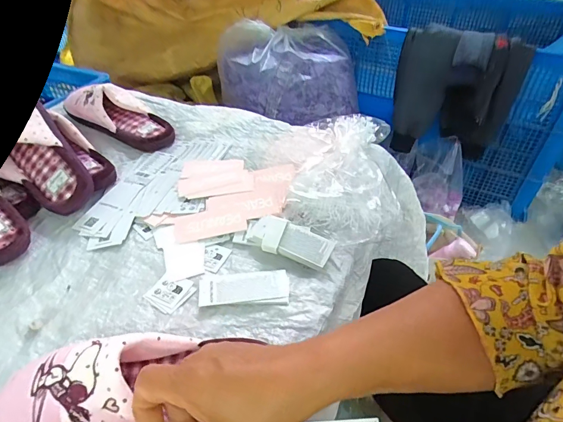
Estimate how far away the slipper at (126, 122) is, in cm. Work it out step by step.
Edges: (70, 93), (174, 141)
True span parallel to the image plane ≈ 20.3 cm
Span in pixels = sqrt((174 - 70)^2 + (141 - 93)^2) = 115 px
Focal length ≈ 380 px
Depth = focal length * true span / span in pixels = 380 * 20.3 / 115 = 67.1 cm
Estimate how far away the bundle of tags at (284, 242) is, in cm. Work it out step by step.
Edges: (248, 225), (331, 255)
True span parallel to the image plane ≈ 10.9 cm
Span in pixels = sqrt((331 - 248)^2 + (255 - 225)^2) = 88 px
Depth = focal length * true span / span in pixels = 380 * 10.9 / 88 = 47.1 cm
